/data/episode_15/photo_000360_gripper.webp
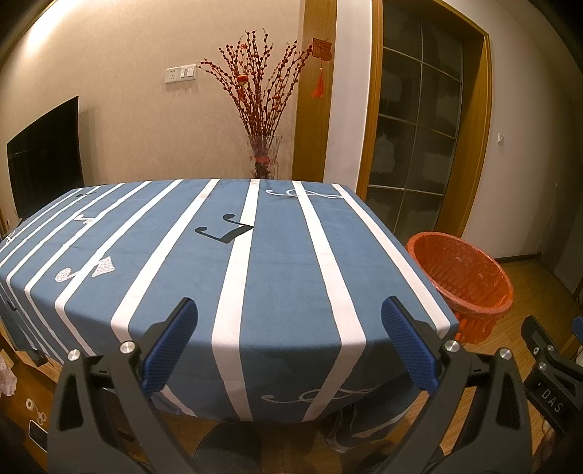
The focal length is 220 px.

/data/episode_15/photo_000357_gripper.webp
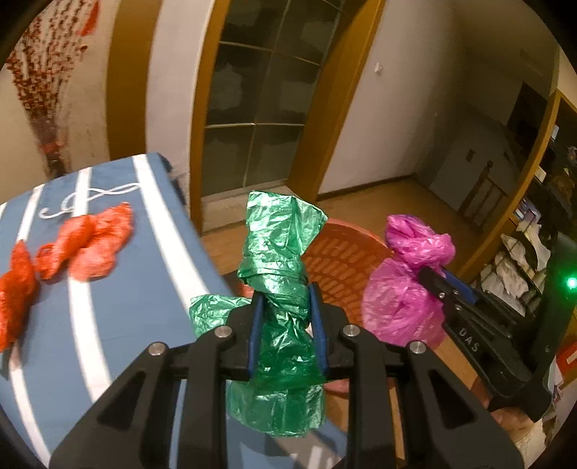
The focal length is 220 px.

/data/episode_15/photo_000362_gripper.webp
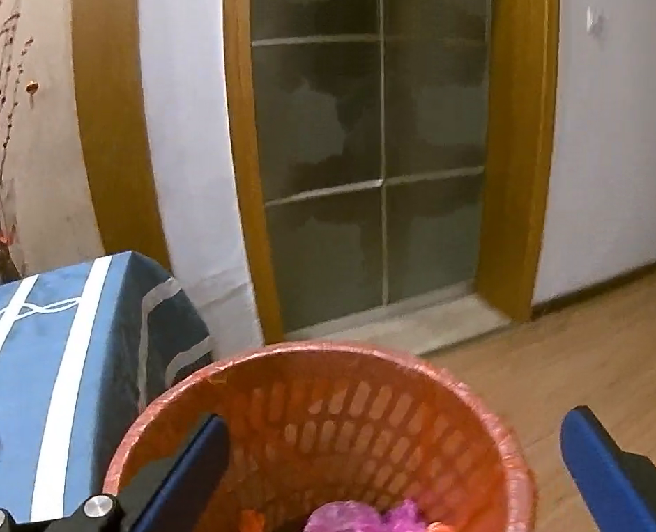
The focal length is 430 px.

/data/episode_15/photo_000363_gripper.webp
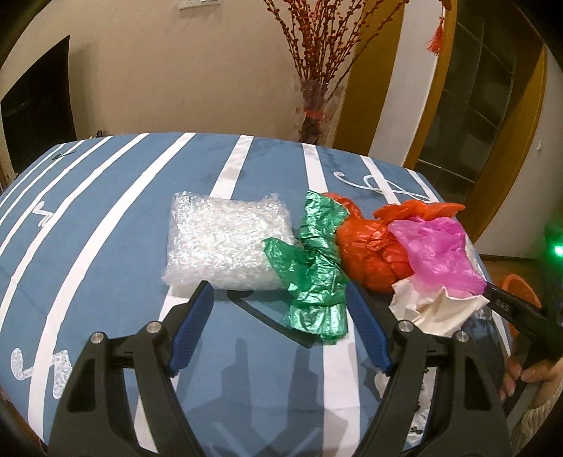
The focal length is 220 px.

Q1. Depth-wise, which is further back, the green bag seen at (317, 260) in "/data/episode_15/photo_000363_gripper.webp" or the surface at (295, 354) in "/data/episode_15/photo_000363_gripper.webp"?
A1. The green bag seen at (317, 260) in "/data/episode_15/photo_000363_gripper.webp".

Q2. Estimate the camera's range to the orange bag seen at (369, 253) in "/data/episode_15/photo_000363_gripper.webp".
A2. 176 millimetres.

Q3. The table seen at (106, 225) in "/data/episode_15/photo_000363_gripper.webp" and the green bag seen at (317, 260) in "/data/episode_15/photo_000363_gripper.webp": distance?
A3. 248 millimetres.

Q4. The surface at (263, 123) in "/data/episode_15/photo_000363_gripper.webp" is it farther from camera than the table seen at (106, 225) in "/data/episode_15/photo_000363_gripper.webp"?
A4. Yes.

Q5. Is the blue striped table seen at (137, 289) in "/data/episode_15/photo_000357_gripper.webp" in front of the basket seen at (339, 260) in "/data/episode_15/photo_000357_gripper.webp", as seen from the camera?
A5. Yes.

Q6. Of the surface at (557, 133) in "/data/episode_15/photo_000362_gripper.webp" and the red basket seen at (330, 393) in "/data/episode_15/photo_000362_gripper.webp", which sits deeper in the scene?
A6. The surface at (557, 133) in "/data/episode_15/photo_000362_gripper.webp".

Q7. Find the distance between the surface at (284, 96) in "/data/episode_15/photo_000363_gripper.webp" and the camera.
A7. 711 millimetres.

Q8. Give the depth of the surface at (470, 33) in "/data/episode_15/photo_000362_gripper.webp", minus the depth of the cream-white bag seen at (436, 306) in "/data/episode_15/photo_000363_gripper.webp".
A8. 1245 millimetres.

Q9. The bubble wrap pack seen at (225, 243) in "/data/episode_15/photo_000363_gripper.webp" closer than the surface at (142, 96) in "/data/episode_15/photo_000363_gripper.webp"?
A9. Yes.

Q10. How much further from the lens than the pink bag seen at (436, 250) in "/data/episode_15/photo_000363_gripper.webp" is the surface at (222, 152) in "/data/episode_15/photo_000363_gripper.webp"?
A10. 229 millimetres.

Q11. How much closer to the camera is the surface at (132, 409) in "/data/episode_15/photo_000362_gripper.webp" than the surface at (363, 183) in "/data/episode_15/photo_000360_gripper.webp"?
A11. 785 millimetres.

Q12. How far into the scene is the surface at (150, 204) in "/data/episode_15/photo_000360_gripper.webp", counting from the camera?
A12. 488 millimetres.

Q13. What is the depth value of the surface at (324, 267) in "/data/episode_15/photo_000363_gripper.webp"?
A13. 179 millimetres.

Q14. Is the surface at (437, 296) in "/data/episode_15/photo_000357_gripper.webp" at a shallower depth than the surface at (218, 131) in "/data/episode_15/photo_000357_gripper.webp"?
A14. Yes.

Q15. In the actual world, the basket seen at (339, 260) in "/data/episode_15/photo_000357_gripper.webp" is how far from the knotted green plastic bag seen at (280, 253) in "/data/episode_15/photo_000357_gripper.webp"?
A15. 329 millimetres.

